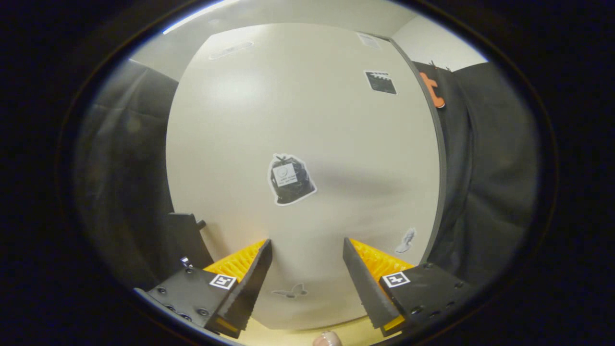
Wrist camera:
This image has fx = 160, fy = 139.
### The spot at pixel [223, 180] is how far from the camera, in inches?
Approx. 5.5 inches

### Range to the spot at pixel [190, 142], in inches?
Approx. 5.2 inches

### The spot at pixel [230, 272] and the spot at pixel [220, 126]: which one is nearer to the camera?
The spot at pixel [230, 272]

